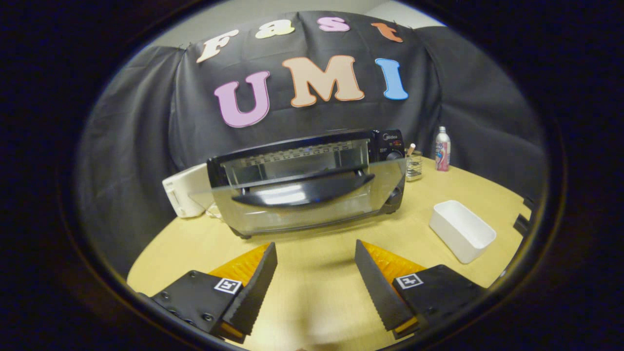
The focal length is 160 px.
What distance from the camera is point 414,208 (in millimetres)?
315

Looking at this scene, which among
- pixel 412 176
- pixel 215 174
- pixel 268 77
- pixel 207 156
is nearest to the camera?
pixel 215 174

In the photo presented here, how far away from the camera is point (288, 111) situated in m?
0.681

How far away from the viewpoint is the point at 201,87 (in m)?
0.553

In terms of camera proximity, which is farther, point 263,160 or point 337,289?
point 263,160

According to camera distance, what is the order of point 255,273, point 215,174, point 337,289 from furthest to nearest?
point 215,174 > point 337,289 > point 255,273

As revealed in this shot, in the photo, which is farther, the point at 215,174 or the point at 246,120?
the point at 246,120

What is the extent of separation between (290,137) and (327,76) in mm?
411

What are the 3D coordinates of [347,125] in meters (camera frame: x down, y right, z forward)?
(-0.319, 0.160, 0.731)

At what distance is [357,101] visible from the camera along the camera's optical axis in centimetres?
68.3

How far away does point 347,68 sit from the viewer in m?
0.601

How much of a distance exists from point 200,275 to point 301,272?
0.178 meters

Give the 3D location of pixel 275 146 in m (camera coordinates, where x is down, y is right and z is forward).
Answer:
(-0.055, -0.053, 0.209)

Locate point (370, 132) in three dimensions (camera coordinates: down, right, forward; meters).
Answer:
(-0.085, 0.083, 0.220)

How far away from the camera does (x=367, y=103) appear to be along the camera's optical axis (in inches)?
27.20

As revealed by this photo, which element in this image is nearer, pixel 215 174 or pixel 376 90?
pixel 215 174

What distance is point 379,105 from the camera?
2.287ft

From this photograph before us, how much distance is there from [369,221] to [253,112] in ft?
2.362

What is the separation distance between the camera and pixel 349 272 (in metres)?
0.192

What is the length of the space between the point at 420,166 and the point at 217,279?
0.577 m

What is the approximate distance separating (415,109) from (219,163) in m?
0.998

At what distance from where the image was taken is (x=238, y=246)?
279 mm

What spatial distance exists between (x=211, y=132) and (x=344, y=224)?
80.3 cm
